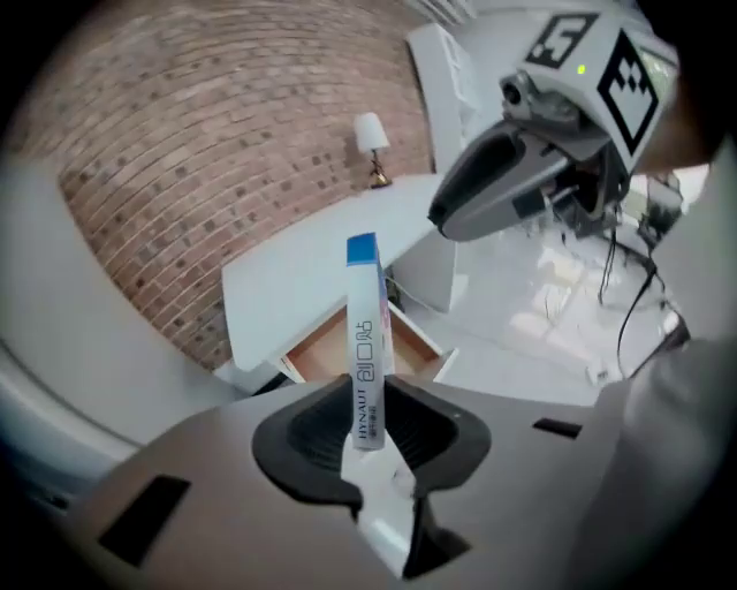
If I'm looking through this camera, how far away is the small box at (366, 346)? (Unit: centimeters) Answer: 10.1
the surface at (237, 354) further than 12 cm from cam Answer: yes
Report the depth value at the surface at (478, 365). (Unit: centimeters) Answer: 79.8
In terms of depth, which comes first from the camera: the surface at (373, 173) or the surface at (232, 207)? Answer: surface at (232, 207)
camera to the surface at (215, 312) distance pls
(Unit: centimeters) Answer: 61.5
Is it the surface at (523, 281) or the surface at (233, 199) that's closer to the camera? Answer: surface at (233, 199)
